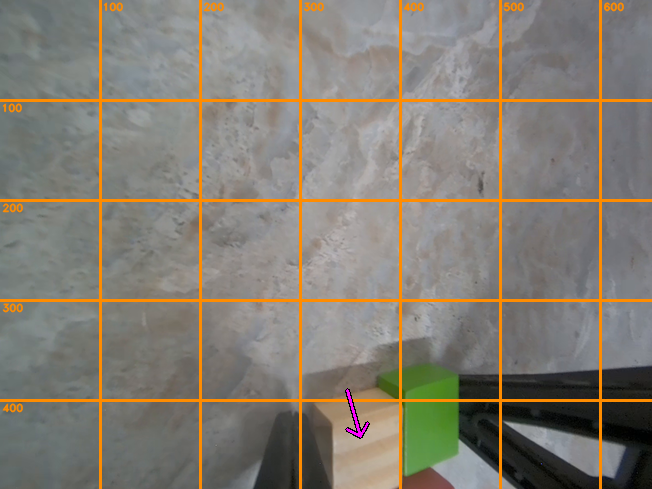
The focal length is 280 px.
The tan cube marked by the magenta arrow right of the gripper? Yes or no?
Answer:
yes
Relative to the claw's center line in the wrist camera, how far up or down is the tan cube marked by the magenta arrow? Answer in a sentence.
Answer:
According to the wrist camera, the tan cube marked by the magenta arrow sits relative to the claw's center line at 0.4 cm down.
